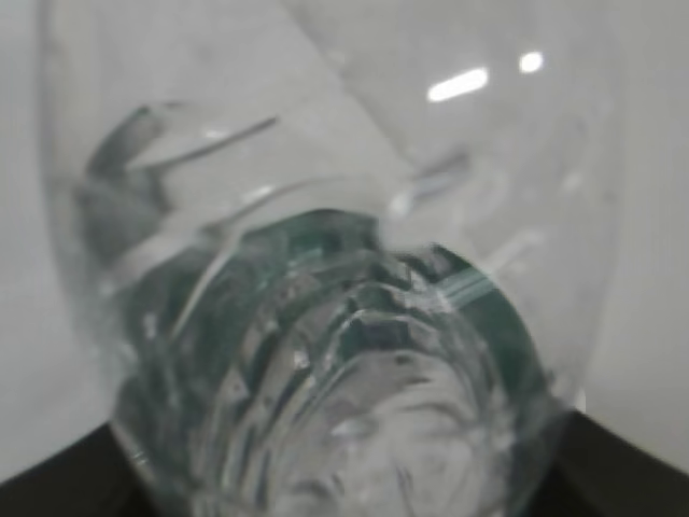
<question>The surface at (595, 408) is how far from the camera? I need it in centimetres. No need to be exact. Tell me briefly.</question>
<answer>That's 56 cm.</answer>
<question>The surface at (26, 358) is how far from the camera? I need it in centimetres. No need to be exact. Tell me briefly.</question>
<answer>That's 23 cm.</answer>
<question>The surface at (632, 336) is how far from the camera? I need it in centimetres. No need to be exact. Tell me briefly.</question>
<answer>That's 52 cm.</answer>
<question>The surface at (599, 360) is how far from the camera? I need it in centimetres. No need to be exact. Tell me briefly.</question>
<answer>That's 54 cm.</answer>
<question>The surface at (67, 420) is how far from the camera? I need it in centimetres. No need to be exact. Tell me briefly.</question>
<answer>That's 23 cm.</answer>
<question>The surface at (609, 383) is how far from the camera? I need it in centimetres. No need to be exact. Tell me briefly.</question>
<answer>That's 55 cm.</answer>
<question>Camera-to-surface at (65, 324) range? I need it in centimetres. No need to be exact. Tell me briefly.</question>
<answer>It's roughly 25 cm from the lens.</answer>
